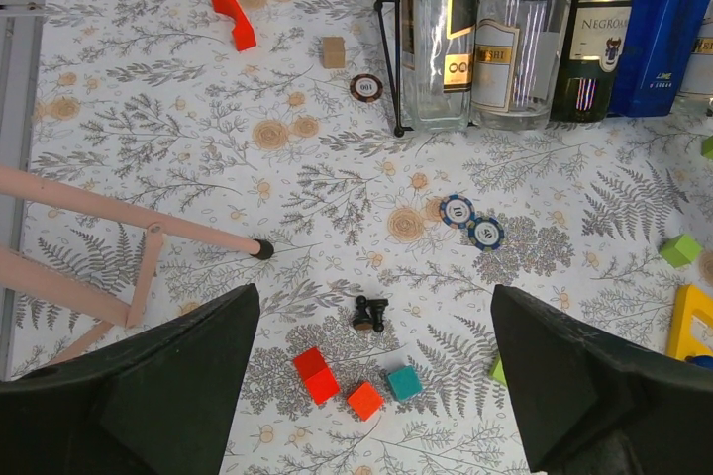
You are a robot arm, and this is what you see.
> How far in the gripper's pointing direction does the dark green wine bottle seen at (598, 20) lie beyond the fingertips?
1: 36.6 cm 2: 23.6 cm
1
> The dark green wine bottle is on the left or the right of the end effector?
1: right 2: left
1
